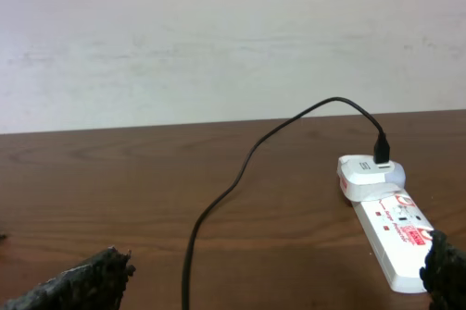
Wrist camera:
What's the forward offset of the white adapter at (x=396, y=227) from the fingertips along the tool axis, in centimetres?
Approximately 18 centimetres.
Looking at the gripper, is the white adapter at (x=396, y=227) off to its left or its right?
That's right.
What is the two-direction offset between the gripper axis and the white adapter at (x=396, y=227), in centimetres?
Shift 13 centimetres to the right and 11 centimetres down.
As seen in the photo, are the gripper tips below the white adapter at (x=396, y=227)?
Yes.
